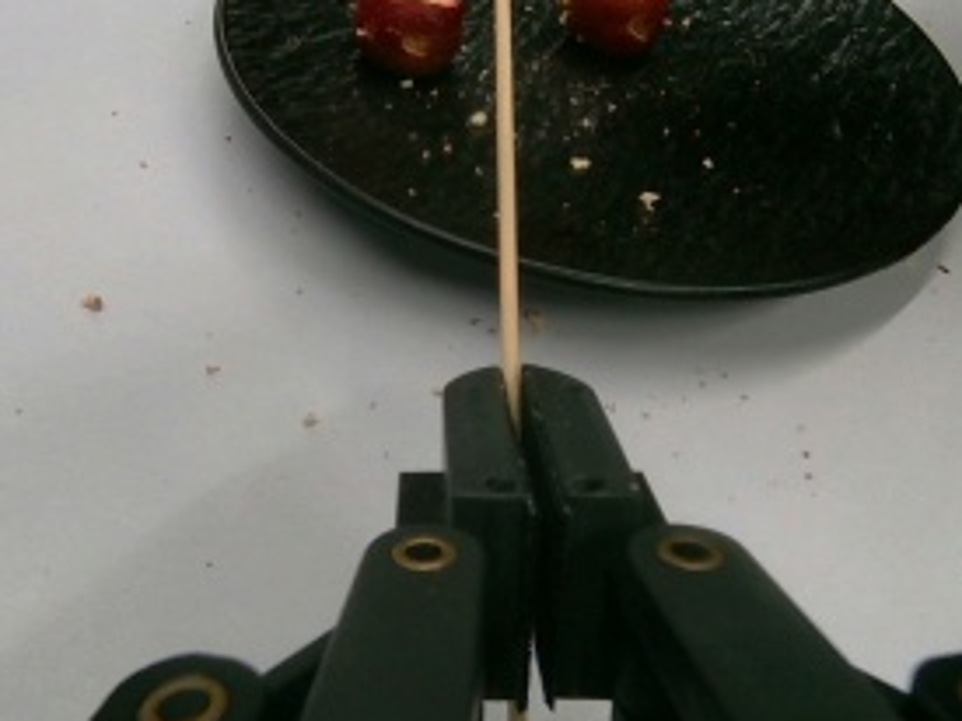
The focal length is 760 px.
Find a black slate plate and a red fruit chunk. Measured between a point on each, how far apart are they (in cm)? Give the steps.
Black slate plate: at (785, 120), depth ≈ 21.5 cm
Red fruit chunk: at (411, 29), depth ≈ 19.6 cm
Difference across the image ≈ 10.7 cm
Depth difference = 21.5 - 19.6 = 1.9 cm
Distance = sqrt(difference across the image^2 + depth difference^2) = sqrt(10.7^2 + 1.9^2) = 10.9 cm
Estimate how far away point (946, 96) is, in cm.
21.1
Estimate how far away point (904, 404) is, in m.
0.171
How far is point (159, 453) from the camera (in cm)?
14.5
